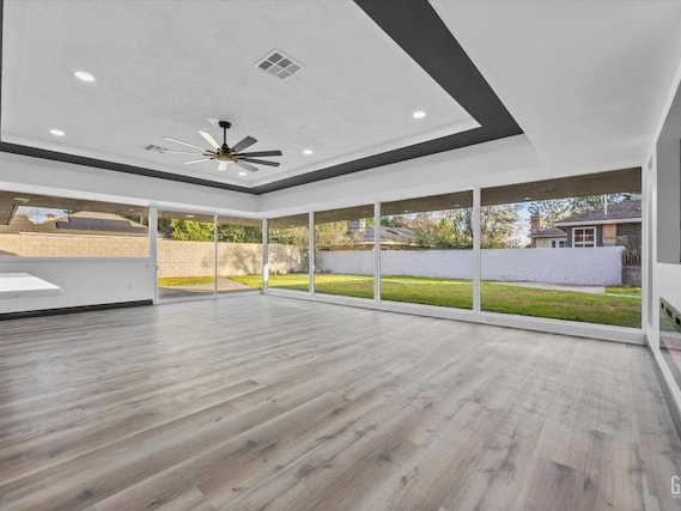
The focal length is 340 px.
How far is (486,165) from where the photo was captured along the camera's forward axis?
196 inches

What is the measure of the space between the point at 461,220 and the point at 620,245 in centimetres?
228

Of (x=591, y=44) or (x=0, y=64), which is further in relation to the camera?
(x=0, y=64)

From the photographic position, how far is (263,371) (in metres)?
3.17

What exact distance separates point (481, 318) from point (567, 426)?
332 centimetres

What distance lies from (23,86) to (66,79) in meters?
0.56

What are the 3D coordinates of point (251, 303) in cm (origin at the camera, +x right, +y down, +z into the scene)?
(-206, 111, 784)

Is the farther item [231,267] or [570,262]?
[231,267]

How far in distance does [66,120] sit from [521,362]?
236 inches

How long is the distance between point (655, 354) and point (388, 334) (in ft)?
9.13

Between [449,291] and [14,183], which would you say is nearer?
[14,183]

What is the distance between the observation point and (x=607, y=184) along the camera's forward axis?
15.6 feet

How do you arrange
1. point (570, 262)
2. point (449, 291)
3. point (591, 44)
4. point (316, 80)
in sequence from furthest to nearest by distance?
1. point (449, 291)
2. point (570, 262)
3. point (316, 80)
4. point (591, 44)

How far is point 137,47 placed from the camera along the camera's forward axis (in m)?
2.75

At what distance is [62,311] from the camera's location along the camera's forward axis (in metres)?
6.30

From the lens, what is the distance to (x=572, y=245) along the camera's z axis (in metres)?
5.00

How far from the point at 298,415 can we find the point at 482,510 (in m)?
1.23

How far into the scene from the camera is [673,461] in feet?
6.10

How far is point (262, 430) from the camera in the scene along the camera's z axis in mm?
2123

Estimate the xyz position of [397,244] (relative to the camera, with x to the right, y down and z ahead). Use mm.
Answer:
(1286, -241, 7679)

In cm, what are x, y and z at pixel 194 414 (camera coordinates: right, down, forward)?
(-100, 109, 232)

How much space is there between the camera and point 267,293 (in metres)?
9.72

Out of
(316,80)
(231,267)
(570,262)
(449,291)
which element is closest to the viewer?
(316,80)
